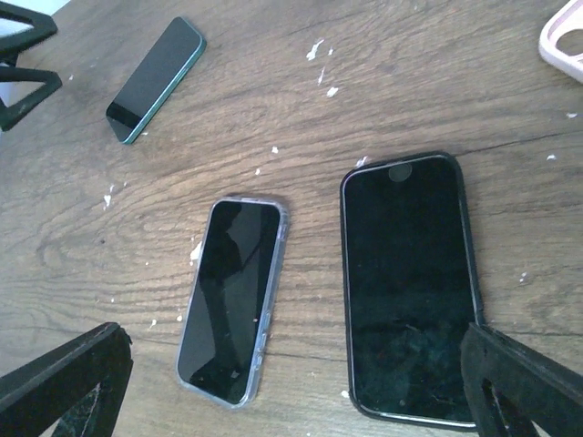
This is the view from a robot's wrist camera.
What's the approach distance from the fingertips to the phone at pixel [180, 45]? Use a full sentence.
For the fingertips to be even with the phone at pixel [180, 45], the arm must advance 34.7 centimeters.
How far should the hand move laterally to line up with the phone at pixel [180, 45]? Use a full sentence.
Laterally, the phone at pixel [180, 45] lies away from the gripper tips by 12.3 centimeters to the left.
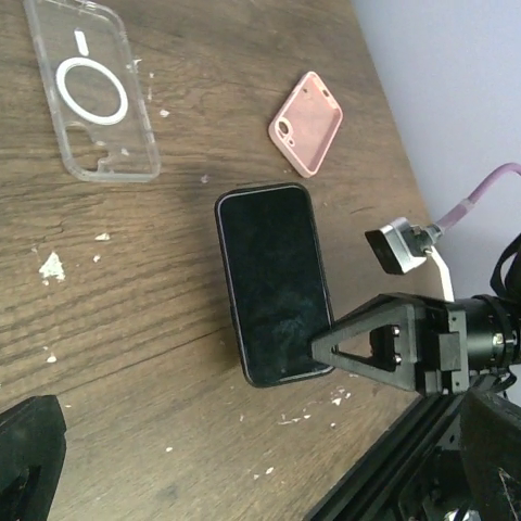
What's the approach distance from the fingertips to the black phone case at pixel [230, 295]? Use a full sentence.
For the fingertips to be even with the black phone case at pixel [230, 295], the arm must advance 20.5 centimeters.
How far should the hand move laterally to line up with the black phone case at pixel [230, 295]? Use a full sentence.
Laterally, the black phone case at pixel [230, 295] lies away from the gripper tips by 2.1 centimeters to the left.
